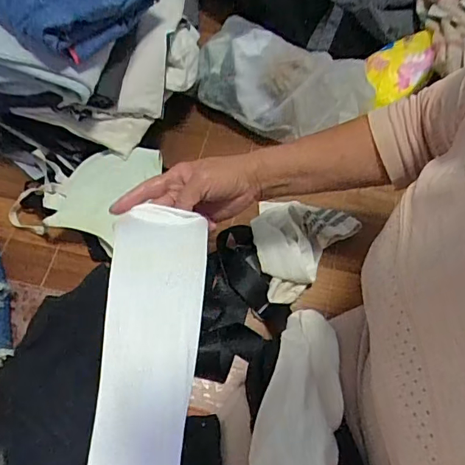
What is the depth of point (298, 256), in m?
0.651
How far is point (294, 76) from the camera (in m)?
0.689
